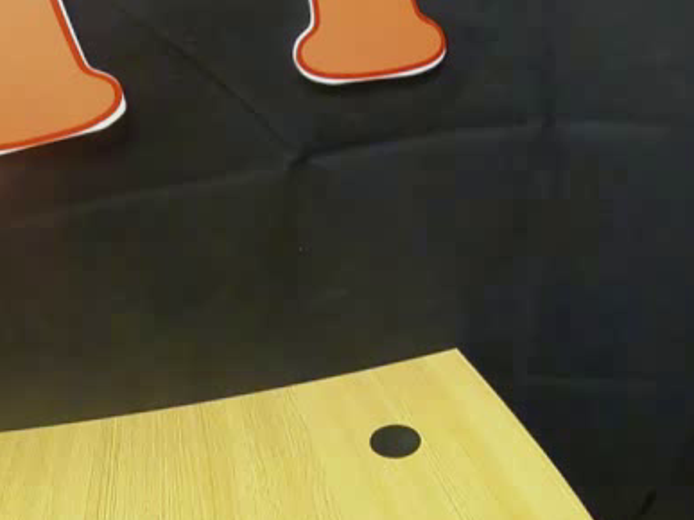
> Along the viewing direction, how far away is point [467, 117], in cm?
About 58.6 cm.
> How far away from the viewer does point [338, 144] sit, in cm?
Roughly 55.1 cm.
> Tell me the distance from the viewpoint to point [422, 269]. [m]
Estimated at 0.653 m.
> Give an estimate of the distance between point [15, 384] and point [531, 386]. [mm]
Roughly 702 mm in a straight line.
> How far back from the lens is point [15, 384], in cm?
I'd estimate 54.5 cm.
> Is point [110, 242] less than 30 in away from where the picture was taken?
Yes
